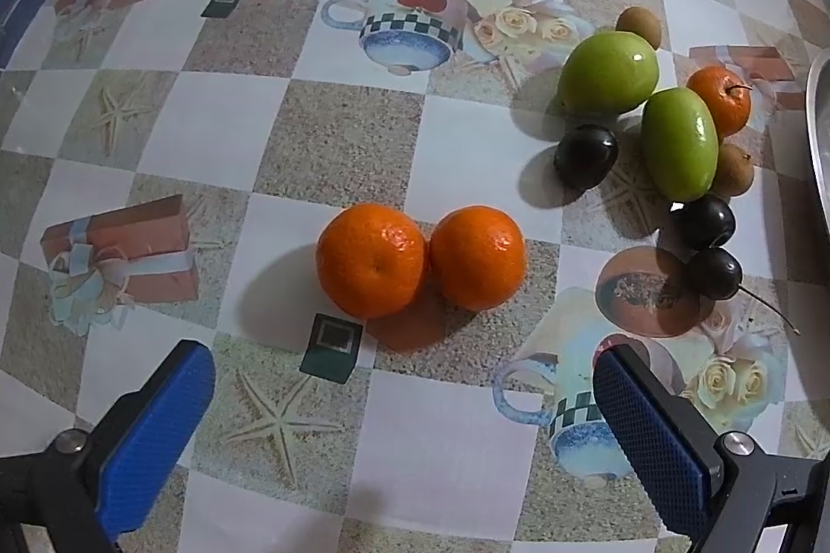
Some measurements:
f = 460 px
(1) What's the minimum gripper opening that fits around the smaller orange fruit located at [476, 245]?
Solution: 1.3 inches
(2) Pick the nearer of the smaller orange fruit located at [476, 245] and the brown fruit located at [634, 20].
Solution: The smaller orange fruit
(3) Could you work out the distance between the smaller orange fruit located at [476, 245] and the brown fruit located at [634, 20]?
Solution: 6.0 inches
